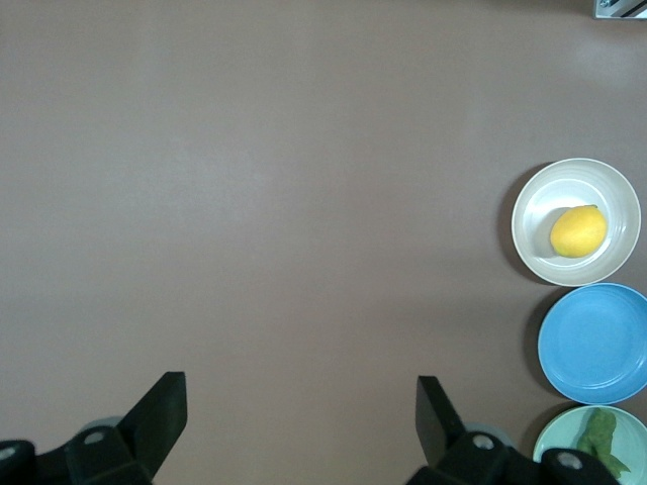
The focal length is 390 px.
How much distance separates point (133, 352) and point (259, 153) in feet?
1.266

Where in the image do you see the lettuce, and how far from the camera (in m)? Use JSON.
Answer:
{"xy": [599, 435], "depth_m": 0.620}

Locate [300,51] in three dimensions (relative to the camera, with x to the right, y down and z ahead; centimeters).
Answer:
(-4.0, -30.4, 60.5)

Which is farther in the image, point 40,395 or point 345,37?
point 40,395

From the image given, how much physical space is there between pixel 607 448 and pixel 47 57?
1.081 m

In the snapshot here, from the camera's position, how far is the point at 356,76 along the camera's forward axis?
23.89 inches

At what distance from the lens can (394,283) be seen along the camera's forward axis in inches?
24.76

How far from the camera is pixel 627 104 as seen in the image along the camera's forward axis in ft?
1.985

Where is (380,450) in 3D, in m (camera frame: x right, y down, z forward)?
(0.090, 0.338, 0.648)

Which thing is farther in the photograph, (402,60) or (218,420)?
(218,420)

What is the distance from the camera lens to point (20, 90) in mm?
614

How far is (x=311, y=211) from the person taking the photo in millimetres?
623

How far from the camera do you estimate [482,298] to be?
629 mm

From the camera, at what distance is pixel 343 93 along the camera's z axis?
609 mm

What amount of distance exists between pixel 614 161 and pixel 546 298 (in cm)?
24.0

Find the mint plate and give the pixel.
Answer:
(553, 445)

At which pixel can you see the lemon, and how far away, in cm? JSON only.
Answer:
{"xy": [578, 231], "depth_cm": 56.4}

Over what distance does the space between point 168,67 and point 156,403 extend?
2.029ft

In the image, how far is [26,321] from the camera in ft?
2.102
